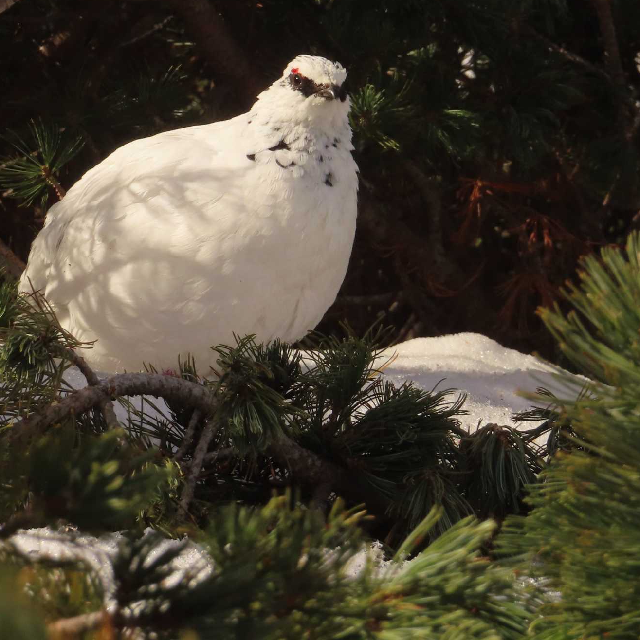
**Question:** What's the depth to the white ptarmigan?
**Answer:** Approx. 93.8 cm

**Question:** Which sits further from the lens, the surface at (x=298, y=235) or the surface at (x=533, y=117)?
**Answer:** The surface at (x=533, y=117)

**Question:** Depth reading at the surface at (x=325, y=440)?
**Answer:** Approx. 79.7 cm

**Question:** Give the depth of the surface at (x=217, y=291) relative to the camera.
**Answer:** Approx. 93.6 cm

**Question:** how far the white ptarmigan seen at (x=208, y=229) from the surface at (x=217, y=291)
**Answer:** Approx. 4.1 cm

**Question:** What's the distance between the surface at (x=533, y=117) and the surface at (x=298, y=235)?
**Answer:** Approx. 38.0 cm

